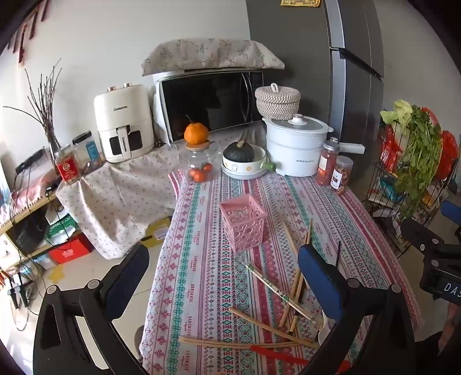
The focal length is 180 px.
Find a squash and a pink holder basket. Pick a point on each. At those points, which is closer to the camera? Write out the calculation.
Squash: at (239, 151), depth ≈ 57.6 cm
Pink holder basket: at (242, 232), depth ≈ 34.7 cm
Depths: 34.7 < 57.6
Answer: pink holder basket
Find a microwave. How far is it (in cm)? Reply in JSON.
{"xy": [216, 98], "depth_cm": 64.0}
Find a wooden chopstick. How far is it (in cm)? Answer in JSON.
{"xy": [232, 310], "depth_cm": 27.2}
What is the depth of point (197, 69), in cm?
53.1
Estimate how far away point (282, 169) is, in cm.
59.9
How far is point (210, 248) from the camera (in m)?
0.402
